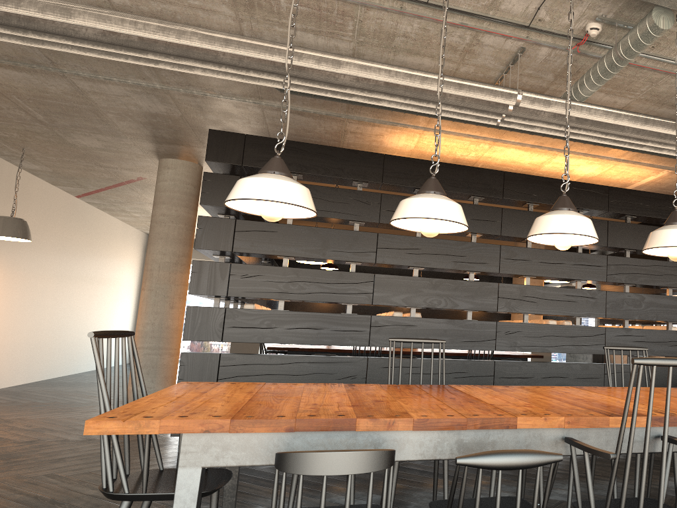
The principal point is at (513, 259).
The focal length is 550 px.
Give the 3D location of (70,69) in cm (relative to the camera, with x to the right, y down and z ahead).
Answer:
(-368, -158, 456)

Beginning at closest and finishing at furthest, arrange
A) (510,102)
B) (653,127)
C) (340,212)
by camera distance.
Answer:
1. (510,102)
2. (653,127)
3. (340,212)

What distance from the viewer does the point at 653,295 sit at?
6.10 meters

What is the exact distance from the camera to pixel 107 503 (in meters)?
3.21

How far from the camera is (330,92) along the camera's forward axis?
393 centimetres

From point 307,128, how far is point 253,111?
0.55 metres

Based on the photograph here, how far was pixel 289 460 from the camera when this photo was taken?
1.56 m

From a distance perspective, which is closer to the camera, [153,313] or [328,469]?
[328,469]

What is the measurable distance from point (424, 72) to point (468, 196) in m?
2.06

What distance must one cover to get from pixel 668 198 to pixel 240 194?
5.05 meters

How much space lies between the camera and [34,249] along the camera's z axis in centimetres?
836

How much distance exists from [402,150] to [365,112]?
1.09 meters

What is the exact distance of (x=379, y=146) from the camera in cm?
617

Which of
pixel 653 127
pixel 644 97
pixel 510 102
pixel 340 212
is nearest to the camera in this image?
pixel 510 102

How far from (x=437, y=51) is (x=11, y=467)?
13.8ft

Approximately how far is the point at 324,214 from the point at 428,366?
5.60 ft

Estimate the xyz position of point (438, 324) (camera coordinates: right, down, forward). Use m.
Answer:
(-0.72, 0.62, 5.27)

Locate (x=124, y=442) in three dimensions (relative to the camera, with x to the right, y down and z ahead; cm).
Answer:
(-154, 73, 219)

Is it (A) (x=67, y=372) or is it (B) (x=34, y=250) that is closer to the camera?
(B) (x=34, y=250)

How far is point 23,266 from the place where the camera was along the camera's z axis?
8088mm

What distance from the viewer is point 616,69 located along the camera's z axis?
3.62 meters

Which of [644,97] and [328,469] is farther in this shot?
[644,97]

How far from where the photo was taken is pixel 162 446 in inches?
185
